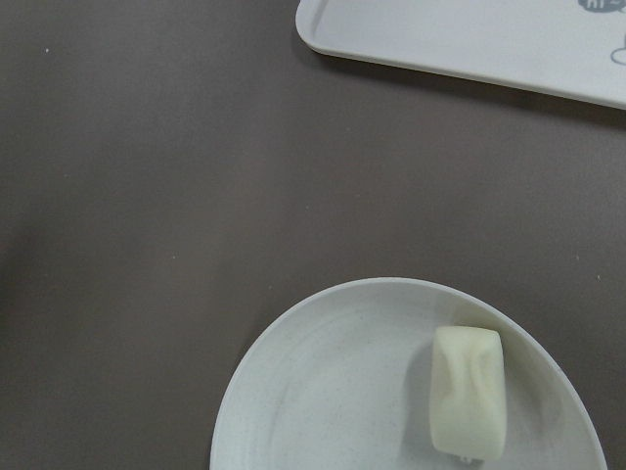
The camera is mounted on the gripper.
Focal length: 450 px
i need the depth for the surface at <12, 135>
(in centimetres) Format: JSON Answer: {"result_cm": 41.3}
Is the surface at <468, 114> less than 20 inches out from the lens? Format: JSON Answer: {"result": true}
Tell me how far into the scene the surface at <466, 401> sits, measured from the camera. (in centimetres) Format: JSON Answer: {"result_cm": 23.2}
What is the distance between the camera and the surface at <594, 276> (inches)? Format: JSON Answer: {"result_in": 10.0}
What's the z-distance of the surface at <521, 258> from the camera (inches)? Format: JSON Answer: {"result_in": 10.5}
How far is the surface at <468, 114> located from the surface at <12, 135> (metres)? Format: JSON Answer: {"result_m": 0.395}
